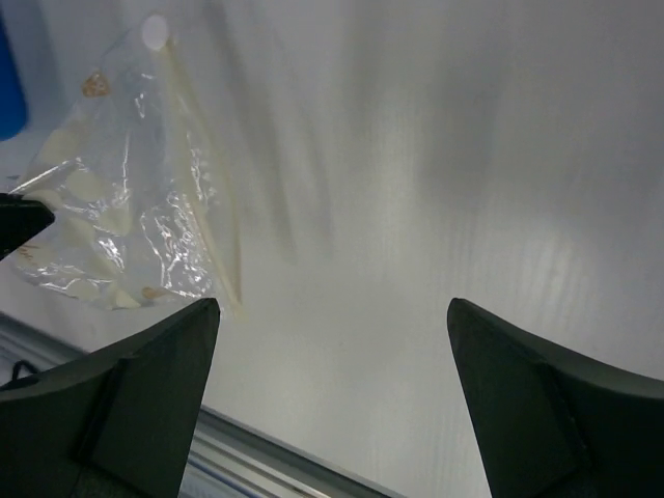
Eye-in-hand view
Measured from the camera, point (337, 296) is 10.4 in away.
The vector from point (297, 143) to point (271, 413) has a length of 9.2 in.
From where the picture was taken, point (471, 349) is about 5.0 in away.
The estimated depth of point (149, 33) from the camera is 7.9 in.
The camera sees point (297, 143) at a depth of 9.3 in.
Looking through the camera, point (271, 413) is about 13.8 in away.
The segment joining point (471, 349) and point (337, 296) has a length of 5.7 in.
